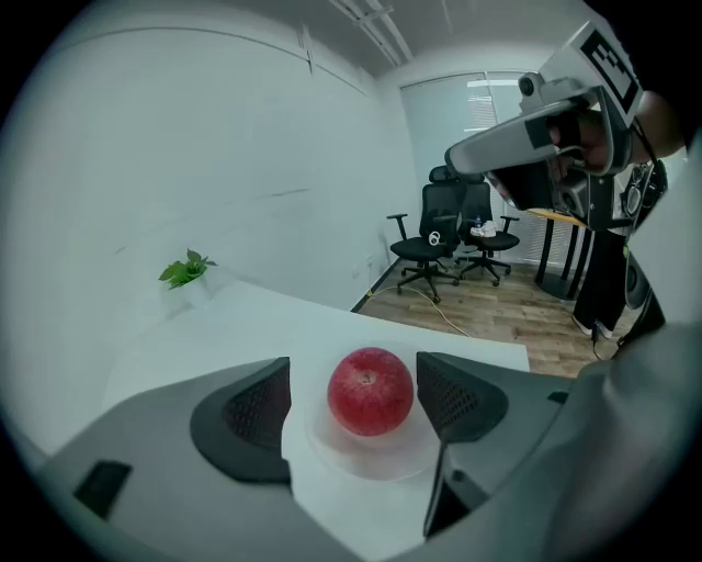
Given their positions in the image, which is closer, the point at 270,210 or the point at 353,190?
the point at 270,210

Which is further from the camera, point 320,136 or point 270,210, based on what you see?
point 320,136

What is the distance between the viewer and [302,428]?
147 millimetres

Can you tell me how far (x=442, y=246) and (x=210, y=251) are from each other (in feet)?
5.449

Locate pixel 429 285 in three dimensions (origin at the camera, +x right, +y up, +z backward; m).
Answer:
(0.842, -0.087, -1.730)

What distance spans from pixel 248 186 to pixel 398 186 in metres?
2.102

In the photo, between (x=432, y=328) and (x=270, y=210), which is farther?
(x=432, y=328)

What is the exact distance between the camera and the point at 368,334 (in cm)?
25.8

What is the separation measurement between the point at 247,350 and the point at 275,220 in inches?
28.74

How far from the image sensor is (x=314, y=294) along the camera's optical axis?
43.43 inches

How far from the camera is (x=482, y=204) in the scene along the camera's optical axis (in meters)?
1.564

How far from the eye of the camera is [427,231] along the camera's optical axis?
1678 millimetres

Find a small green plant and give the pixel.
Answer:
[187,268]

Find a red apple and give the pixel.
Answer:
[372,392]

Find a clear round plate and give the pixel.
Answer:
(362, 469)

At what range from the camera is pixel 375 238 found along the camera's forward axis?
5.688 ft

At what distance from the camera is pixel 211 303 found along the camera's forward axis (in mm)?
474

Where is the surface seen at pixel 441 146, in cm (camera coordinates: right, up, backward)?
(112.7, 168.5, -163.1)

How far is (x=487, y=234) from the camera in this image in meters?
1.489

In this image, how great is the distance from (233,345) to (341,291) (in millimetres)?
1079
